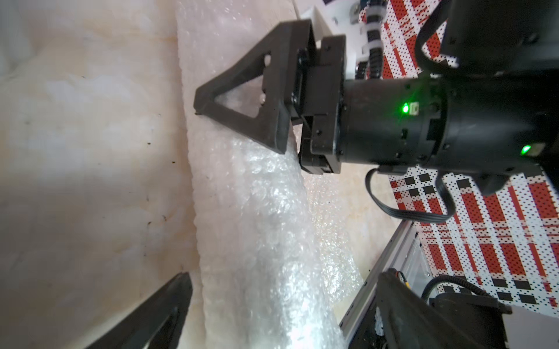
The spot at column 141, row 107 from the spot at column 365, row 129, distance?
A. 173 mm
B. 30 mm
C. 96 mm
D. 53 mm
A. 173 mm

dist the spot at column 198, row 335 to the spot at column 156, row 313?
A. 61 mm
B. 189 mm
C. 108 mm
C. 108 mm

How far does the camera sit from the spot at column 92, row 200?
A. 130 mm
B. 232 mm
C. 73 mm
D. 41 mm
A. 130 mm

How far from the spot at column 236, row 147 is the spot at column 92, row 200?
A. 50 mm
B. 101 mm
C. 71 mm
B. 101 mm

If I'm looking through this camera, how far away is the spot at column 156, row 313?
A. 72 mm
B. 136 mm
A. 72 mm

